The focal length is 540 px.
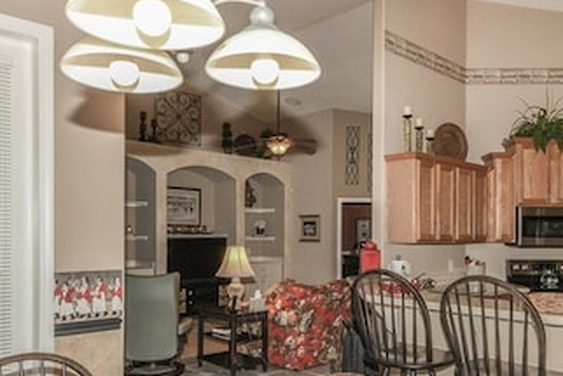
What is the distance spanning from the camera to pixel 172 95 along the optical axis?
8.65 meters

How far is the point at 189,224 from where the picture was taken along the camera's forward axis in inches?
363

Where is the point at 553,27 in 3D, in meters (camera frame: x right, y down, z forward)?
(2.79, -1.62, 5.63)

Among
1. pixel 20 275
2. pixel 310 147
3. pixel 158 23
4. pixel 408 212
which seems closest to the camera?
pixel 158 23

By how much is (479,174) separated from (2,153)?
408 centimetres

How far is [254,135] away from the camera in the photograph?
32.0ft

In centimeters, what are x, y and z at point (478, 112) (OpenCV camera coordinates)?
(200, -75, 552)

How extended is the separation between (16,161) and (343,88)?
628 cm

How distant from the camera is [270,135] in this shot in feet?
28.9

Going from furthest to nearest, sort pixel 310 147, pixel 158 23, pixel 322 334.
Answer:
pixel 310 147 → pixel 322 334 → pixel 158 23

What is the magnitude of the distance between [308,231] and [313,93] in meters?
2.35

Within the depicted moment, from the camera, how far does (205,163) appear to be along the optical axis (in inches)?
344

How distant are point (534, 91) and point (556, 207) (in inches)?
49.2

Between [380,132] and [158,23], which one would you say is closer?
[158,23]

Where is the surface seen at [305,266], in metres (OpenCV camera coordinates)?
(0.43, 1.40, 9.45)

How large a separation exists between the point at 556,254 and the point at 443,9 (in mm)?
2716

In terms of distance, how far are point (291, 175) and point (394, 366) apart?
719 centimetres

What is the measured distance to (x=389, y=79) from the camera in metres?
4.60

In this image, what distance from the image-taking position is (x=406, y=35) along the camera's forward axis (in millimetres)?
4802

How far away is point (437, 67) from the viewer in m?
5.16

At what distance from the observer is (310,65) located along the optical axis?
1782 mm

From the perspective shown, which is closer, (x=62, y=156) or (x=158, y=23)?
(x=158, y=23)

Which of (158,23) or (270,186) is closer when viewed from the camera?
(158,23)
